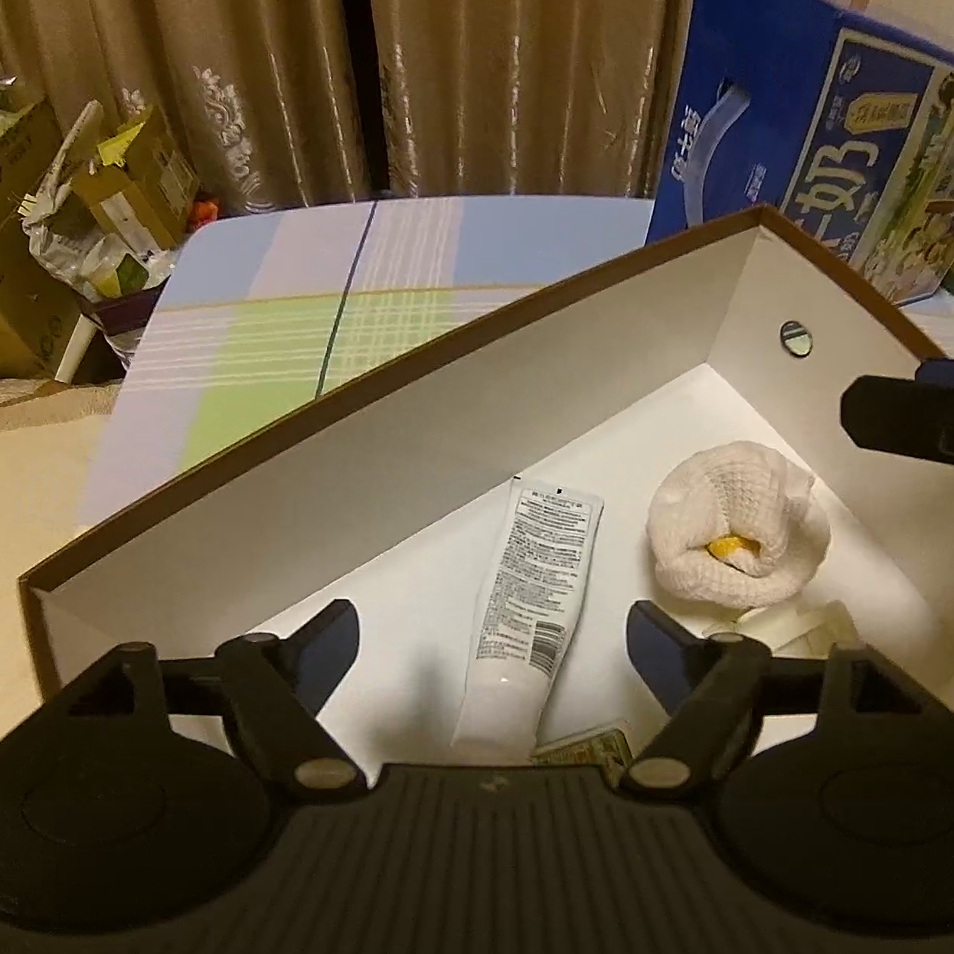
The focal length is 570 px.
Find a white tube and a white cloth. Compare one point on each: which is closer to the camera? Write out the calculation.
White tube: at (530, 595), depth ≈ 23.2 cm
White cloth: at (743, 488), depth ≈ 20.7 cm
Compare the depths: 20.7 < 23.2
Closer: white cloth
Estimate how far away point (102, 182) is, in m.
0.605
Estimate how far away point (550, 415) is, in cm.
25.7
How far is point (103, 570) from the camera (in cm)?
15.0
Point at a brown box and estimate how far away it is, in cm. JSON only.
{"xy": [139, 201], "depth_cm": 64.7}
